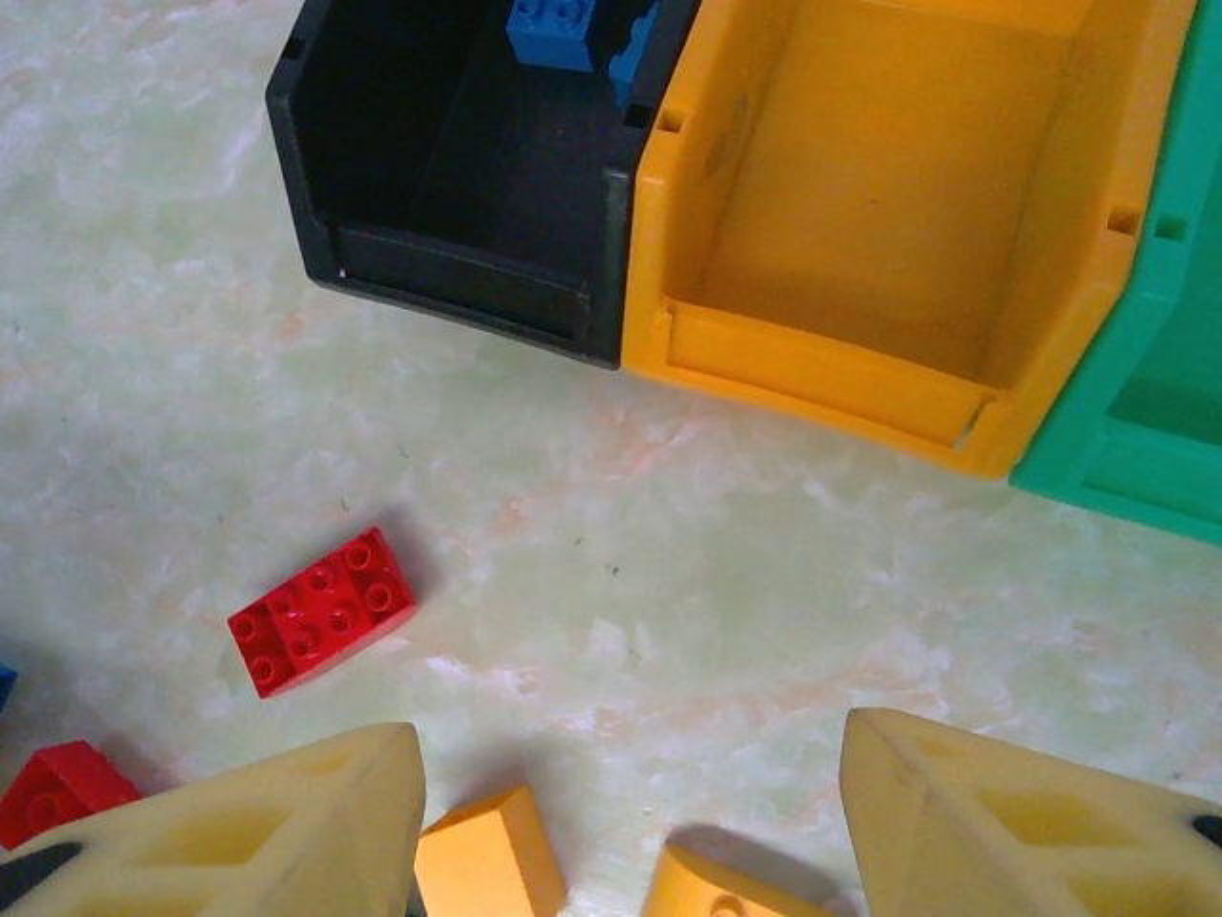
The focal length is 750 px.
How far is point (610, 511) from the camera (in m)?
0.263
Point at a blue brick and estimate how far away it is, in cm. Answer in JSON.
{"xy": [548, 29], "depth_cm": 27.7}
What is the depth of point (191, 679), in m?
0.279
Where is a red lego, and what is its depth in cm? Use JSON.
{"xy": [354, 597], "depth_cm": 25.4}
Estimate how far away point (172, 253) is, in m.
0.315
